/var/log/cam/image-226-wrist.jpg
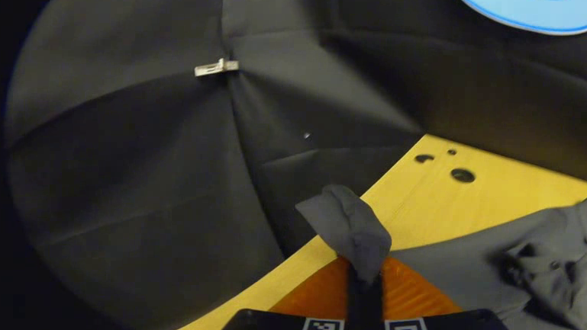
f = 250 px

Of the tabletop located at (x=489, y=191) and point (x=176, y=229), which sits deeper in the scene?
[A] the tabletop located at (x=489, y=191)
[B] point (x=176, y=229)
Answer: [B] point (x=176, y=229)
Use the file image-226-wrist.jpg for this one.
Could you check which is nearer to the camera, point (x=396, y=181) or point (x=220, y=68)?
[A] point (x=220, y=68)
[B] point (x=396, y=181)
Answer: [B] point (x=396, y=181)
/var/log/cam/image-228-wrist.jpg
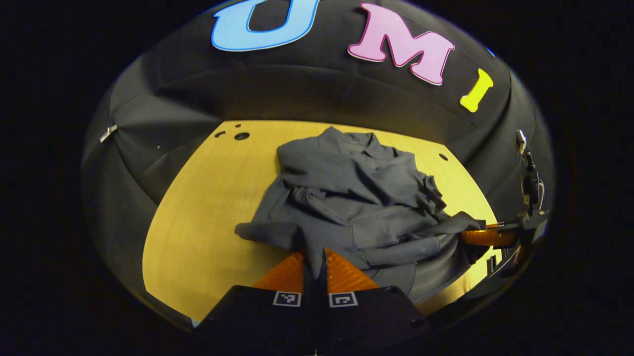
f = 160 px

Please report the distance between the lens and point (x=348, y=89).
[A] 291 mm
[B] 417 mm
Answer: [B] 417 mm
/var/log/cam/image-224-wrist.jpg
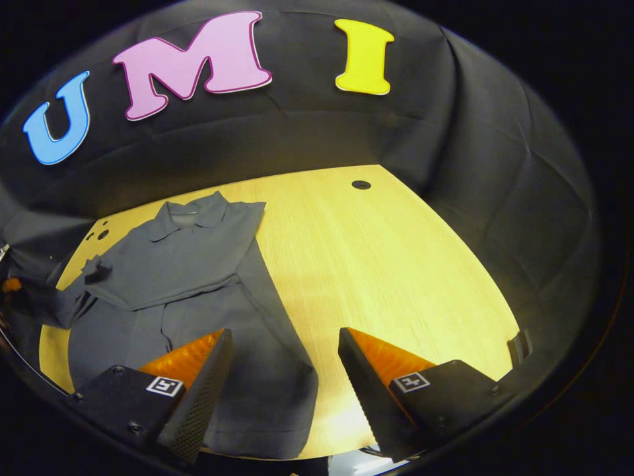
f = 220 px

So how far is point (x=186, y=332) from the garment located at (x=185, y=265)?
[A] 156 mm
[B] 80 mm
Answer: [A] 156 mm
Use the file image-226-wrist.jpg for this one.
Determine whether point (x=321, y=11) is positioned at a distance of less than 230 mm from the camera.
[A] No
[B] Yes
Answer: [A] No
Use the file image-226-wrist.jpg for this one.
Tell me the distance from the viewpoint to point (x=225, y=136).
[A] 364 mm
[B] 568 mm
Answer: [B] 568 mm
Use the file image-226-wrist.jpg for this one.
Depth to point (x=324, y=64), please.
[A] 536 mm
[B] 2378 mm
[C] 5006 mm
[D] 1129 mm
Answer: [A] 536 mm
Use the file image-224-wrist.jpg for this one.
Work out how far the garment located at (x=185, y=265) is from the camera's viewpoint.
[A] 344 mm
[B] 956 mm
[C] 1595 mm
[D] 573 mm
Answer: [A] 344 mm
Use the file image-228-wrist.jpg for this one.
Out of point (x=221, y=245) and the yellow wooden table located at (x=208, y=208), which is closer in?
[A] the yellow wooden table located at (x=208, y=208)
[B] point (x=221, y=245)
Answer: [B] point (x=221, y=245)
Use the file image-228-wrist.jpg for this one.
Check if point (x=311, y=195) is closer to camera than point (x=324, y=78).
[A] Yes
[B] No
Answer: [A] Yes
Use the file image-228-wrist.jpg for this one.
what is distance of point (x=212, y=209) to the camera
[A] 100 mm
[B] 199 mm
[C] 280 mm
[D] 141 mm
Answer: [C] 280 mm
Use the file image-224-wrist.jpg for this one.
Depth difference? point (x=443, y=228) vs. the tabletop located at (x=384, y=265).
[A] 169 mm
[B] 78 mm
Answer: [B] 78 mm
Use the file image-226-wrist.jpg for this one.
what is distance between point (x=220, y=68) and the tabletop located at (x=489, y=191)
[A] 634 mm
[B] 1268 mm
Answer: [A] 634 mm
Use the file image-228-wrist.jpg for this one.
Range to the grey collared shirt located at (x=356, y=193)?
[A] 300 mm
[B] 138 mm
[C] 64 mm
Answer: [A] 300 mm
